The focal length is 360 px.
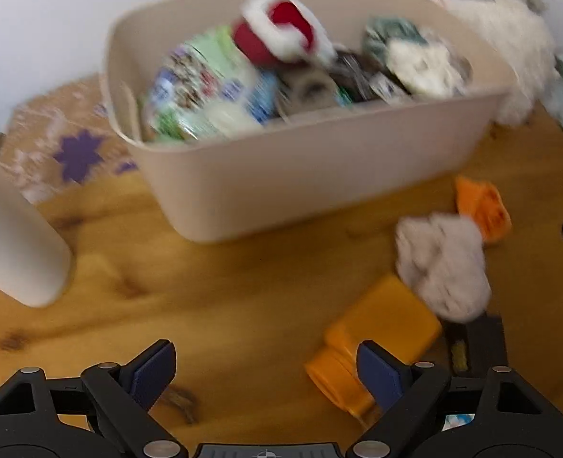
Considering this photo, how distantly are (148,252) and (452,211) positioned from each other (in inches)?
9.91

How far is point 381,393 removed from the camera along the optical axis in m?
0.105

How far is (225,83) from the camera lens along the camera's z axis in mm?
212

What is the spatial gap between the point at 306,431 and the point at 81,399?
161 millimetres

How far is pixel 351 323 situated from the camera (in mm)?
218

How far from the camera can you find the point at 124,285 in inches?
9.79

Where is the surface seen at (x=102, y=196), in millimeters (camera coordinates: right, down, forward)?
(-161, -33, 292)

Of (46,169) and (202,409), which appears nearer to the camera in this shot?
(202,409)

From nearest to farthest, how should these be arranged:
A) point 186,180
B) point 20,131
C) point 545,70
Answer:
point 186,180 < point 545,70 < point 20,131

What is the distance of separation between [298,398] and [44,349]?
0.201 metres

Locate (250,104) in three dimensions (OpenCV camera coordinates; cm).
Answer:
(-1.8, -7.6, 20.7)

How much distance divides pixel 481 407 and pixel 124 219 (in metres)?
0.282

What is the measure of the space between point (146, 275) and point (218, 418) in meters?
0.118

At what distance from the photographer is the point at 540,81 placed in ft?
0.892

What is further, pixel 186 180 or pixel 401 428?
pixel 186 180

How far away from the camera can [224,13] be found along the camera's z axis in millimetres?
288

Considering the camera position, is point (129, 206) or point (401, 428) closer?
point (401, 428)

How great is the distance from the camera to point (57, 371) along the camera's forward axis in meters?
0.215

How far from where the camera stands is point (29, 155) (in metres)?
0.337

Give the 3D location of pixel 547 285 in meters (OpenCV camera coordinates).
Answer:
(0.232, 0.041, 0.243)

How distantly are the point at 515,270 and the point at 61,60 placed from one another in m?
0.611

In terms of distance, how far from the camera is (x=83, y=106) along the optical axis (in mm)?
374

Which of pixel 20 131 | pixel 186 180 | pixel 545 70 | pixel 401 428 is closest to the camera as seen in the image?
pixel 401 428
